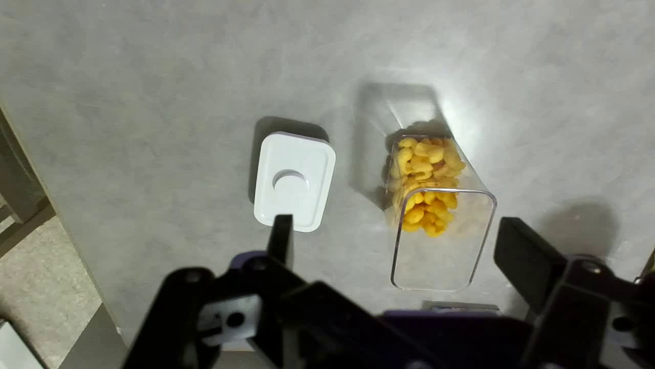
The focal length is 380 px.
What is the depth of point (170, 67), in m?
0.498
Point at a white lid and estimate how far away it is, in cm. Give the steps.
Position in the image: (297, 157)
Edges: (257, 175), (328, 188)
Apparent size = √((328 − 257)² + (188 − 175)²) = 72 px
Physical size ≈ 10.7 cm
Depth = focal length × physical size ÷ apparent size = 380 × 10.7 ÷ 72 = 56.5 cm
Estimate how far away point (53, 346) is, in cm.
211.1
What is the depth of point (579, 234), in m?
0.621
